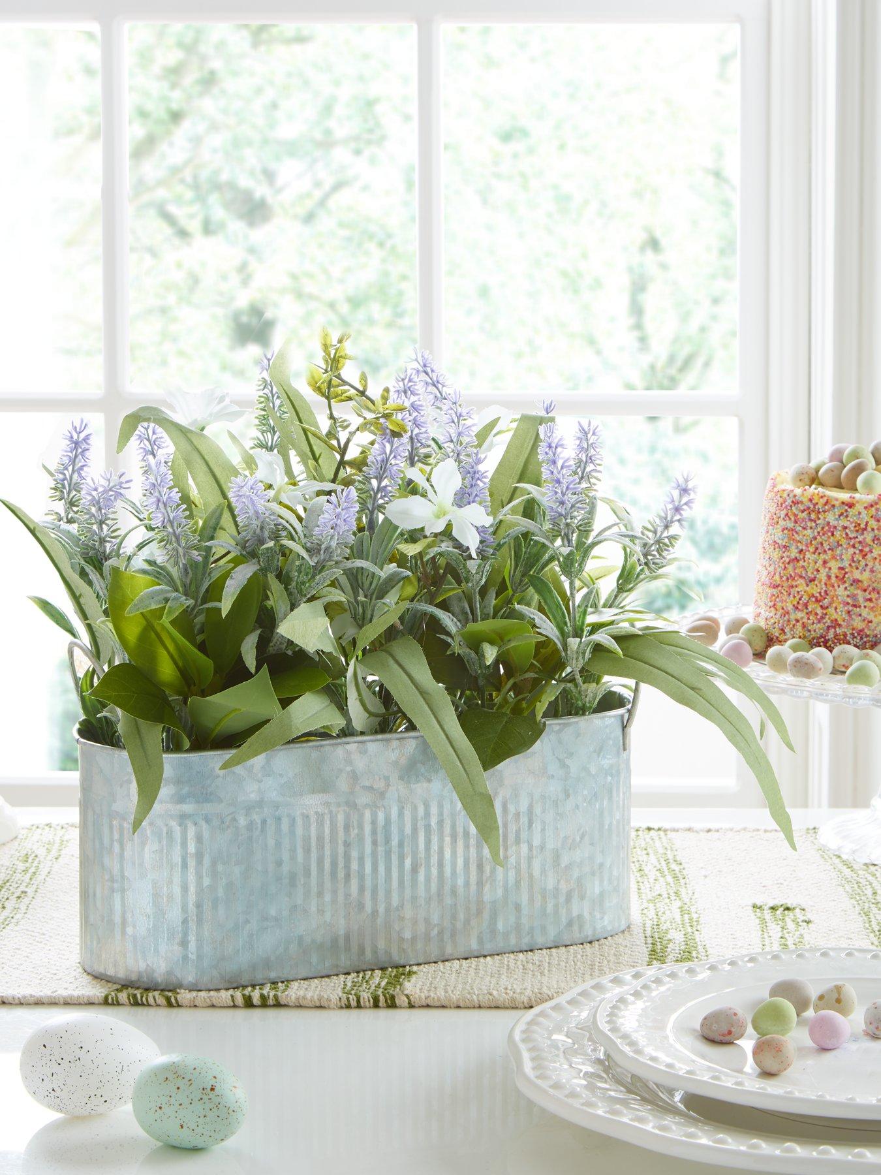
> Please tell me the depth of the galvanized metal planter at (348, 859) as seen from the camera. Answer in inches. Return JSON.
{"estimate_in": 41.0}
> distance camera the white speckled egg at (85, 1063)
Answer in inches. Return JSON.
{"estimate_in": 35.1}
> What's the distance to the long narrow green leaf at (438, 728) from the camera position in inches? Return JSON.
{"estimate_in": 39.0}
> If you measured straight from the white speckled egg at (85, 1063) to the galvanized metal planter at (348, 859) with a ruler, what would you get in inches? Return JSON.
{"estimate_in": 7.8}
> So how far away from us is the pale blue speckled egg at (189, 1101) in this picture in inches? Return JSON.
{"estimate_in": 34.2}
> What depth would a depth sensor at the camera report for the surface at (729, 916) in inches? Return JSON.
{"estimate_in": 45.2}
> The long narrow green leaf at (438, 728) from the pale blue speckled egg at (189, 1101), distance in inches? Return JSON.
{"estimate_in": 8.7}
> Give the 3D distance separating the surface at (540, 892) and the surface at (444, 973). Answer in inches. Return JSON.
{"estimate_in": 2.7}
